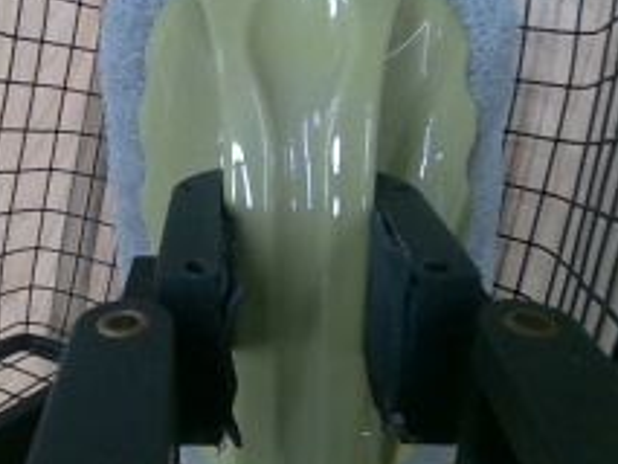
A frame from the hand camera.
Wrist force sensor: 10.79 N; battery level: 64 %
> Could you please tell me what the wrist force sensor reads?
The wrist force sensor reads 10.79 N.
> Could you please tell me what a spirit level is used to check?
A spirit level is used to check whether a surface is level or upright.
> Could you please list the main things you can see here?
Black gripper jaws, a glossy green object, a blue-grey textured item, black wire mesh
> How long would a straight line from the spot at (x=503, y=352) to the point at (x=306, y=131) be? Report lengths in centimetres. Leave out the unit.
3.9
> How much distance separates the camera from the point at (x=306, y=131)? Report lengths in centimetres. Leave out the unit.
9.0
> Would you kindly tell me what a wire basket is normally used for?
It is normally used for holding, storing or carrying things.
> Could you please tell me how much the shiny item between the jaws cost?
I'm sorry, but I can't tell its price from a photo.
